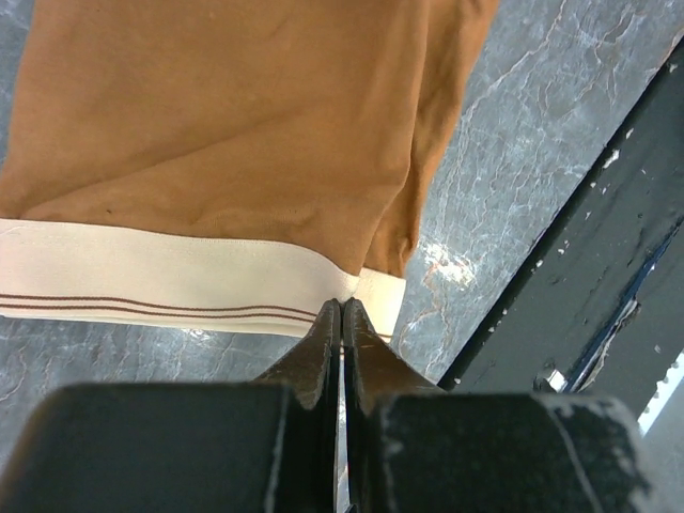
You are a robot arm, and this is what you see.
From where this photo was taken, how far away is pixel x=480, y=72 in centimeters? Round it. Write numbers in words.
twenty-one centimetres

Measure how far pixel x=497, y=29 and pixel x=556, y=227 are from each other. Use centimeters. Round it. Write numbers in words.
eleven centimetres

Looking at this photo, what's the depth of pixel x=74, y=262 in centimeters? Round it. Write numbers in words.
sixteen centimetres

